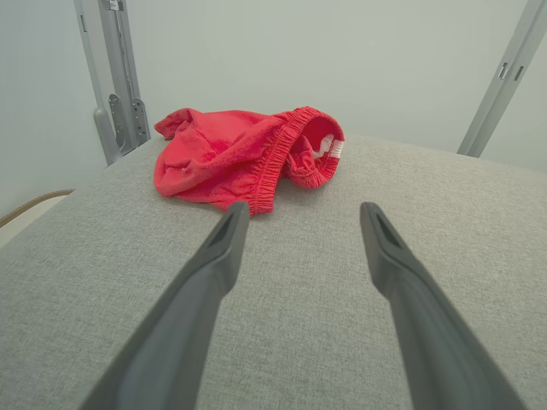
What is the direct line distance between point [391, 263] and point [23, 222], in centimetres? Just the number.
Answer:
69.9
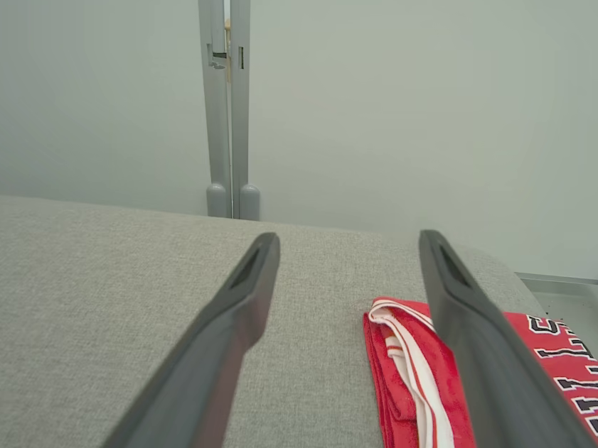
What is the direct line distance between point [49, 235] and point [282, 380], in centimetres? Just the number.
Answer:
28.5
